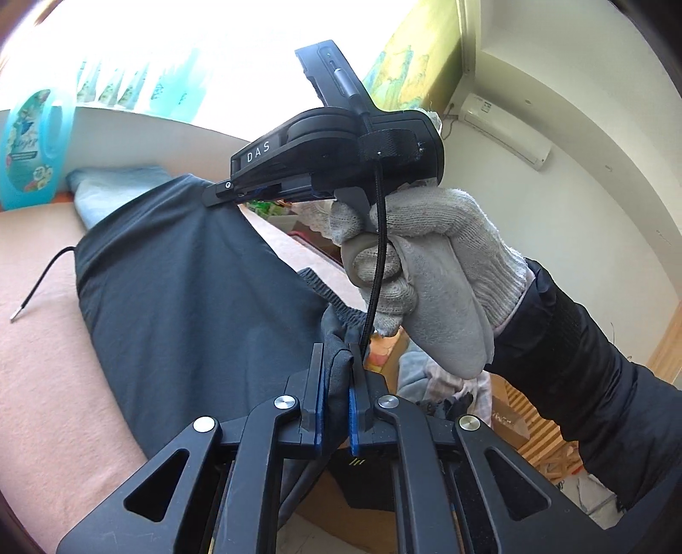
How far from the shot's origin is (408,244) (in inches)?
5.15

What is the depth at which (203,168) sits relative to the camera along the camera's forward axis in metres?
0.618

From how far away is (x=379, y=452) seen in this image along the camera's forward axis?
0.216 feet

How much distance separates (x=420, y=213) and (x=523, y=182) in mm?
2295

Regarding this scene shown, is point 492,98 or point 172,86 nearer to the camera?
point 172,86

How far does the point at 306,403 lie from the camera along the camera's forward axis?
0.255 ft

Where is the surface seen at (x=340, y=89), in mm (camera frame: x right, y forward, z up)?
(2, 118, 108)

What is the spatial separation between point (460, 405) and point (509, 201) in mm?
1895

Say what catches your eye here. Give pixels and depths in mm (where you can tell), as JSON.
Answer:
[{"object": "white wall-mounted air conditioner", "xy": [502, 128], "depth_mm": 1578}, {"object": "dark grey soft-fabric pants", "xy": [192, 298]}, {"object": "white knitted glove", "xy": [430, 273], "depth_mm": 131}]

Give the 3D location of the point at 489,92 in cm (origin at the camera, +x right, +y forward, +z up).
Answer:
(129.4, 149.3, 160.9)

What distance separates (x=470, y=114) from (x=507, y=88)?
446 mm

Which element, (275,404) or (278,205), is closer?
(275,404)

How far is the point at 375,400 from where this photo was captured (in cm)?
8.2

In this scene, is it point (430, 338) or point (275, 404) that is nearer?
point (275, 404)

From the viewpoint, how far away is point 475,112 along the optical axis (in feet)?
5.419

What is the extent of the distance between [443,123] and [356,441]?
254.5 centimetres

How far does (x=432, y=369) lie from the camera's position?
0.721 metres

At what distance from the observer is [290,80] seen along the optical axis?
2.198ft
